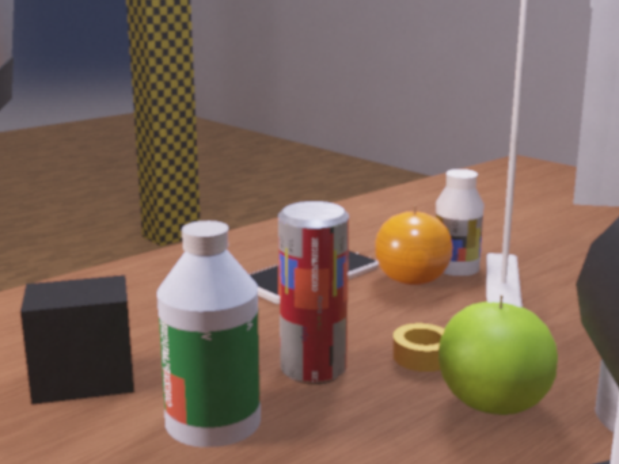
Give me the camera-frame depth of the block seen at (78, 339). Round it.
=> The camera is 58 cm from the block seen at (78, 339).
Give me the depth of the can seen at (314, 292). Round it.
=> The camera is 59 cm from the can seen at (314, 292).
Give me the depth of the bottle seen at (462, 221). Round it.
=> The camera is 81 cm from the bottle seen at (462, 221).
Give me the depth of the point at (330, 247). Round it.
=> The camera is 58 cm from the point at (330, 247).
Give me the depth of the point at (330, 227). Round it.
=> The camera is 58 cm from the point at (330, 227).
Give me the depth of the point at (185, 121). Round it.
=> The camera is 281 cm from the point at (185, 121).
